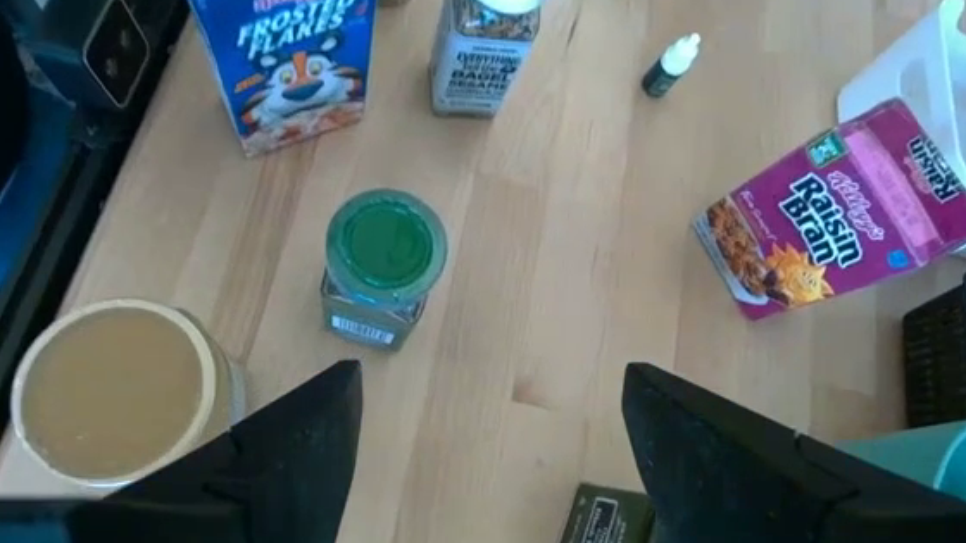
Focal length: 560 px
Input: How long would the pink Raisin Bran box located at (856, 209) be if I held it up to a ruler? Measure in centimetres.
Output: 12.3 centimetres
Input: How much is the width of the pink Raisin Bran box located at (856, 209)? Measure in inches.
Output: 2.8 inches
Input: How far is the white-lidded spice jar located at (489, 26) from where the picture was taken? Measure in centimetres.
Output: 26.7 centimetres
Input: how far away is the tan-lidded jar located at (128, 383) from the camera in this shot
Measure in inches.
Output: 6.8 inches
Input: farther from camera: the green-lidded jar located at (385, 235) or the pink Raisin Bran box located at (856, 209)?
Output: The pink Raisin Bran box
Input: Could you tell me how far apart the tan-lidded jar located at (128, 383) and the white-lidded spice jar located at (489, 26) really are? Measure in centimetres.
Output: 21.7 centimetres
